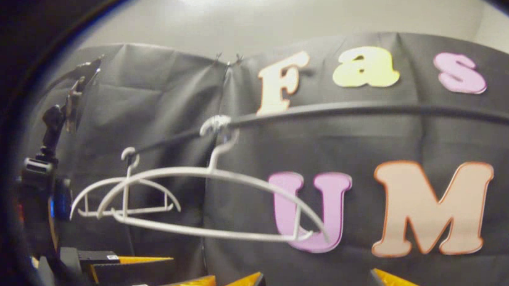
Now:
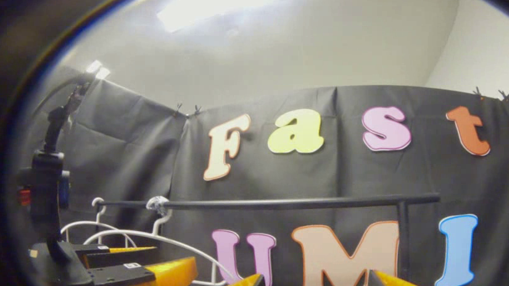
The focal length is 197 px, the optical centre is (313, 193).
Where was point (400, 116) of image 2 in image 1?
[471, 64]
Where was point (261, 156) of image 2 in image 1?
[326, 90]
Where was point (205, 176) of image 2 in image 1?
[259, 114]
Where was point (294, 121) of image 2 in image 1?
[360, 57]
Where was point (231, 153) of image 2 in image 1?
[289, 89]
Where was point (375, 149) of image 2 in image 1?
[453, 90]
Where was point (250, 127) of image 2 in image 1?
[309, 63]
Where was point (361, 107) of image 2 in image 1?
[430, 51]
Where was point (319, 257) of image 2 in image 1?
[404, 201]
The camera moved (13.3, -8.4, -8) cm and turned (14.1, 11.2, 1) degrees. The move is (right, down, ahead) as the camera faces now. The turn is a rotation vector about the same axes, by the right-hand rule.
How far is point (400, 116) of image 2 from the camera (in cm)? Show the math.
Match in image 1: (471, 64)
Lens distortion: too large to triangulate
Depth ≈ 72.6 cm
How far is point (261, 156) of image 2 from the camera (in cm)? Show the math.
Match in image 1: (326, 90)
Lens distortion: too large to triangulate
Depth ≈ 80.7 cm
